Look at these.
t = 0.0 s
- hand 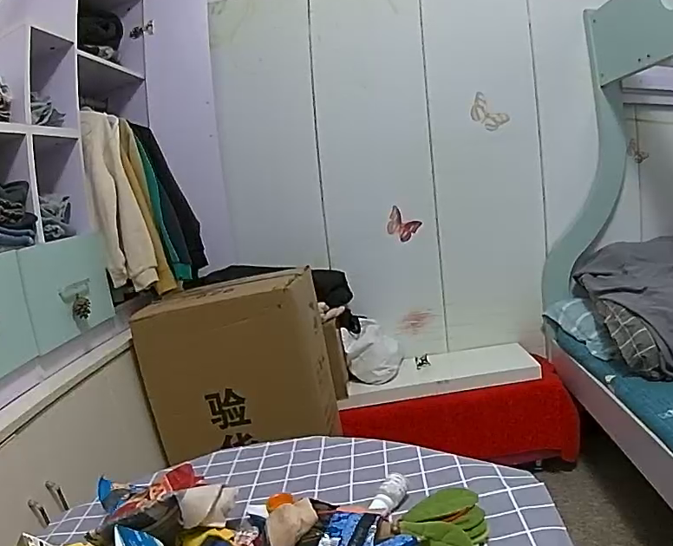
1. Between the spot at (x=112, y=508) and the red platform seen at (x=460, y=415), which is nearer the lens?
The spot at (x=112, y=508) is nearer the lens.
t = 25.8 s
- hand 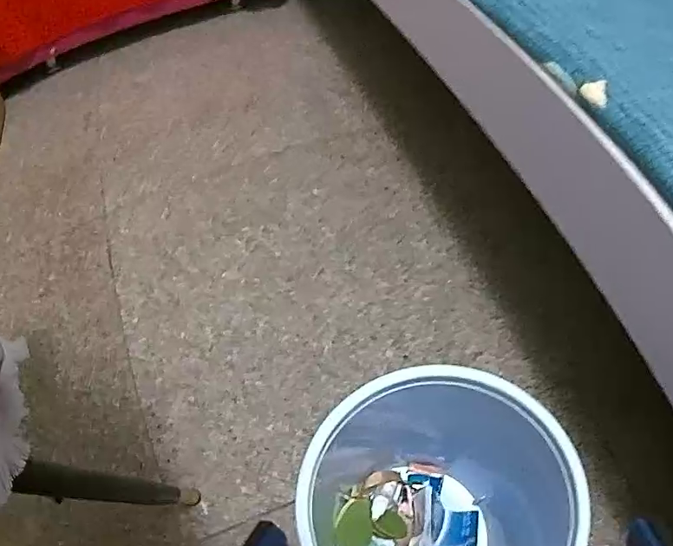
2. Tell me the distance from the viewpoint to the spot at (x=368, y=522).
0.60 m, roughly.
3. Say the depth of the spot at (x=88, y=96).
It's 1.13 m away.
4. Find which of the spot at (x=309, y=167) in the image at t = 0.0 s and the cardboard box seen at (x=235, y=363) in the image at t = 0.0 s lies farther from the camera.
The spot at (x=309, y=167) in the image at t = 0.0 s is further away.
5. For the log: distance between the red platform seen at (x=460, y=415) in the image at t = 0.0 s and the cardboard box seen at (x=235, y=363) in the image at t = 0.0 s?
roughly 0.76 m
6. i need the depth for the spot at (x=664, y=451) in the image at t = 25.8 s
Around 0.65 m.
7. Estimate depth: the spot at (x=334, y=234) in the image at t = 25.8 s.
Estimated at 0.87 m.
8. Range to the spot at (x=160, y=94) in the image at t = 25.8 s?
I'd say 1.11 m.
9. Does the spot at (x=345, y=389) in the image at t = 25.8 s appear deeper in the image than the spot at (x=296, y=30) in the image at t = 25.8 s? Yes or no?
no
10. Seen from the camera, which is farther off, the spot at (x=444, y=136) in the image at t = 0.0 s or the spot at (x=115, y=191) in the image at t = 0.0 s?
That's the spot at (x=444, y=136) in the image at t = 0.0 s.
